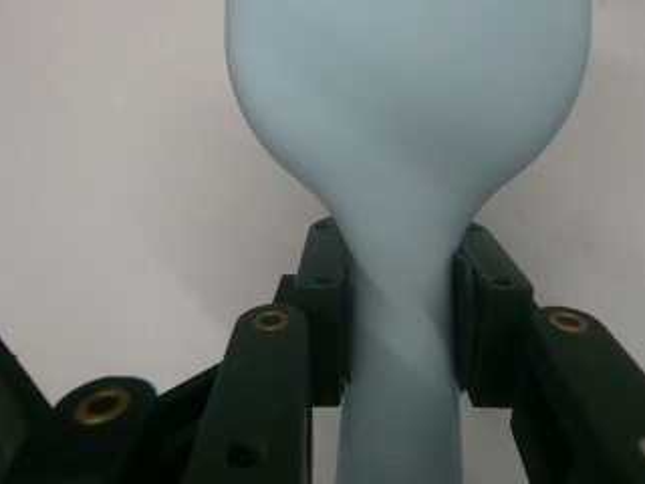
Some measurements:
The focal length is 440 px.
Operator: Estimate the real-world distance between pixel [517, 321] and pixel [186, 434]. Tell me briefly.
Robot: Somewhere around 55 mm.
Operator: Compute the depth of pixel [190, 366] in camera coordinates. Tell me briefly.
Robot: About 162 mm from the camera.
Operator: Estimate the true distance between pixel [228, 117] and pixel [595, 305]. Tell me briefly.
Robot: roughly 166 mm
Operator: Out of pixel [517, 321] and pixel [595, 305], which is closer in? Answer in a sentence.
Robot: Pixel [517, 321] is closer to the camera.
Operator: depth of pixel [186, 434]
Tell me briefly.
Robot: Looks like 66 mm.
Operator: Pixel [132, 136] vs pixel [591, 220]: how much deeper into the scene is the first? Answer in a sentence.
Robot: My estimate is 57 mm.
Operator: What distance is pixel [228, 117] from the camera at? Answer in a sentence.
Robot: The depth is 201 mm.
